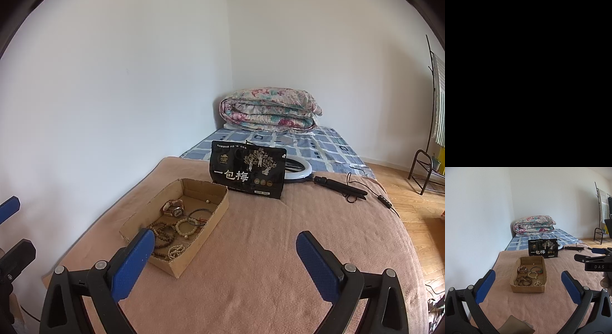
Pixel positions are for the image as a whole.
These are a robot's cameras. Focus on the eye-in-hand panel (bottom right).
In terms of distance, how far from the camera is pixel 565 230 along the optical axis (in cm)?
182.4

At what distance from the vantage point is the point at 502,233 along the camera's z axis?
874 mm

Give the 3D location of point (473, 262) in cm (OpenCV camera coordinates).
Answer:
(-30.5, 7.0, 36.1)

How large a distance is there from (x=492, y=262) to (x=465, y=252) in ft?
0.972

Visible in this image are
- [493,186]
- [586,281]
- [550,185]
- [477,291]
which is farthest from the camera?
[550,185]

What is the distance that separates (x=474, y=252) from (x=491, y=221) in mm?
341

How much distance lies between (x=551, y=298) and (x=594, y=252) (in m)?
0.261

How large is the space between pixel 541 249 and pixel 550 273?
0.220 meters

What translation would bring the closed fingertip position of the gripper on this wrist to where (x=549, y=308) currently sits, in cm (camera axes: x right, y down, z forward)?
(9.0, 21.2, 12.2)

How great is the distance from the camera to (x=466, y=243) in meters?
0.314

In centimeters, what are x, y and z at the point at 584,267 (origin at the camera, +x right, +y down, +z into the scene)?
(38.2, 12.1, 43.4)

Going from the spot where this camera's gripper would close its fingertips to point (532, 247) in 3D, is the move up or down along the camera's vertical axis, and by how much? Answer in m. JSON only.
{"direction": "up", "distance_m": 0.053}

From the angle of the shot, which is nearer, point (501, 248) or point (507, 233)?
point (501, 248)

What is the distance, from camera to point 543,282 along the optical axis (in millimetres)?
391

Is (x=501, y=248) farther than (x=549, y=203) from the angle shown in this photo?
No

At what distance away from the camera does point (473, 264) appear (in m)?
0.361

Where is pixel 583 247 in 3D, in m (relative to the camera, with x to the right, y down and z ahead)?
(0.549, -0.025, 0.657)

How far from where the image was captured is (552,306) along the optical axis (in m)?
0.262

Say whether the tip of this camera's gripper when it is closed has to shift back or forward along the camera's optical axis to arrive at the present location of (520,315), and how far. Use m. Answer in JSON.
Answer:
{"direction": "forward", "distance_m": 0.108}

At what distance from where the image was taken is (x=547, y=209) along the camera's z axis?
161.4 cm

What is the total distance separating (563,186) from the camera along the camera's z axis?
1.323 m

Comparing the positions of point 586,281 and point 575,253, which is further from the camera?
point 575,253

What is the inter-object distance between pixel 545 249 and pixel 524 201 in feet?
4.765

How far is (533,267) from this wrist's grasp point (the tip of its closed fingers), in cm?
40.2

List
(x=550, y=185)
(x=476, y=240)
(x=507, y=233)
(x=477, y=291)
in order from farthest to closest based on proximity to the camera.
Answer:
(x=550, y=185) → (x=507, y=233) → (x=476, y=240) → (x=477, y=291)

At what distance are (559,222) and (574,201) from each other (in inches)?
29.92

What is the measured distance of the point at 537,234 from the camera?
1.361 m
